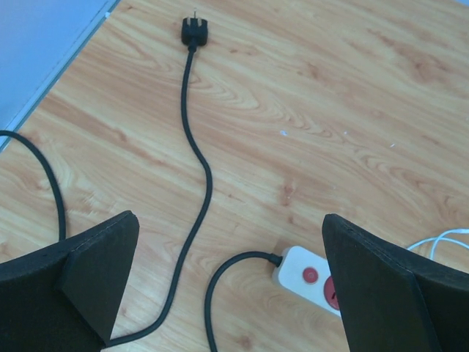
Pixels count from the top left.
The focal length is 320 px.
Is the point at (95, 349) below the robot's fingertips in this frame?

Yes

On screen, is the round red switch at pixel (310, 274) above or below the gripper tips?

Below

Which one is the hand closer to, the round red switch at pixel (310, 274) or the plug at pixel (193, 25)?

The round red switch

